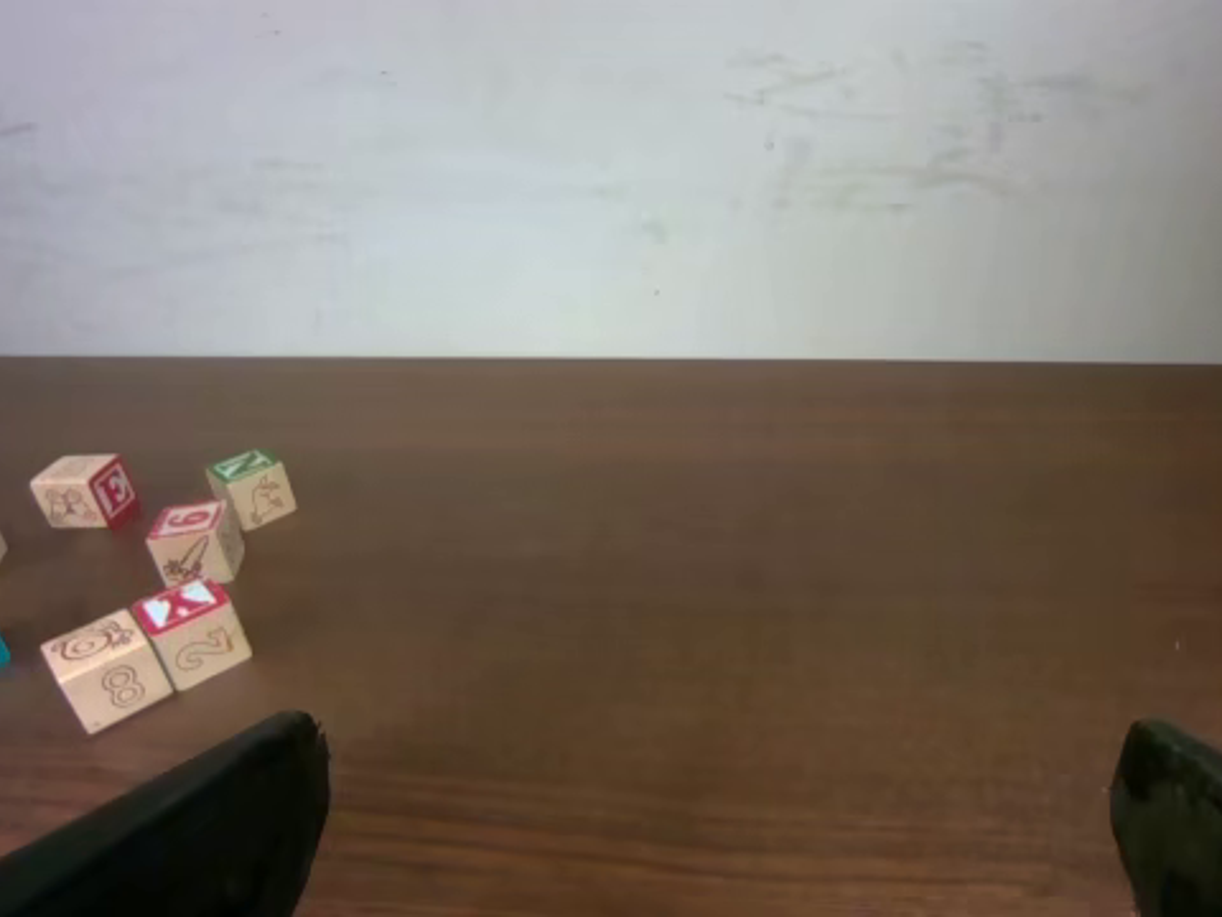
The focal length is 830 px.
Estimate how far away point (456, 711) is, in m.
0.328
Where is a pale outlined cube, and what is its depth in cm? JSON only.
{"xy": [194, 543], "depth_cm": 39.0}
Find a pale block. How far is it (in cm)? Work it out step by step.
Pixel: (103, 663)
Edges: (85, 626), (129, 715)
Size in pixels = √((129 − 85)² + (715 − 626)²) = 99 px
True size ≈ 4.0 cm
Distance = focal length × true size / size in pixels = 830 × 4.0 / 99 = 33.5 cm
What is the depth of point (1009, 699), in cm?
33.0
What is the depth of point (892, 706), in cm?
32.7
